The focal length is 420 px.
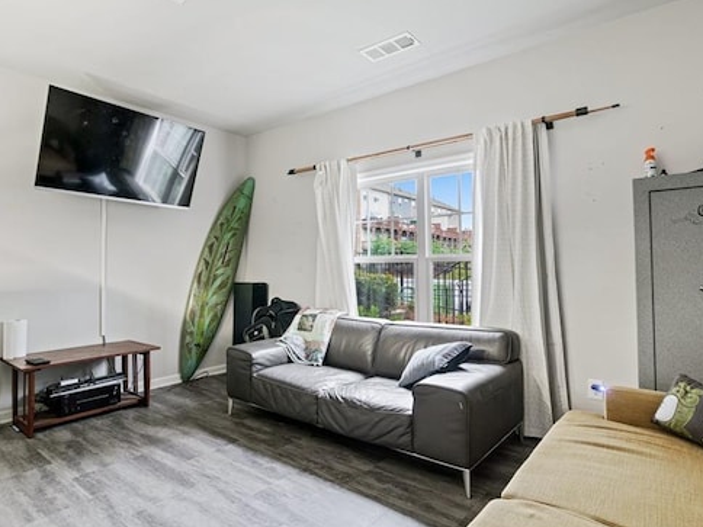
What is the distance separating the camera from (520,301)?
3005mm

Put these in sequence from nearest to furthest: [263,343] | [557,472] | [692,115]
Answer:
[557,472]
[692,115]
[263,343]

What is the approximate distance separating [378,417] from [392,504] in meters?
0.50

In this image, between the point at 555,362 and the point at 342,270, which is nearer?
the point at 555,362

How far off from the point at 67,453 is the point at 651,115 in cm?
421

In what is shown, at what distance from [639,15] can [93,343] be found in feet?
15.5

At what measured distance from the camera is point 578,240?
115 inches

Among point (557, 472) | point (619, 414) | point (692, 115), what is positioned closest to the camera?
point (557, 472)

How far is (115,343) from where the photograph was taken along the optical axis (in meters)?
3.73

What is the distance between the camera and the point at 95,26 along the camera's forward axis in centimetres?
269

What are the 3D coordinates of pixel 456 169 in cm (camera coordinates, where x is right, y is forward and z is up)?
(84, 354, 76)

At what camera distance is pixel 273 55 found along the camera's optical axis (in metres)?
3.18

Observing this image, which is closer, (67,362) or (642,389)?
(642,389)

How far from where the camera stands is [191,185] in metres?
4.12

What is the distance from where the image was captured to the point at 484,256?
3195 mm

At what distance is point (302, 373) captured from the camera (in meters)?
3.08

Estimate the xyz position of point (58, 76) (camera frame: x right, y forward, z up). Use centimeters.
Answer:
(-238, 334, 151)

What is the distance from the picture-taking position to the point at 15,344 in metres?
3.01

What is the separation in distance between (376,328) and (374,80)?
2.07 metres

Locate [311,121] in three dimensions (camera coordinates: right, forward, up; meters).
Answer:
(-0.43, 4.40, 1.46)

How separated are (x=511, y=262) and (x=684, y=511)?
190 cm

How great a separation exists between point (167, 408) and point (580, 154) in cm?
369

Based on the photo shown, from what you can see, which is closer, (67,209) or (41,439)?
(41,439)
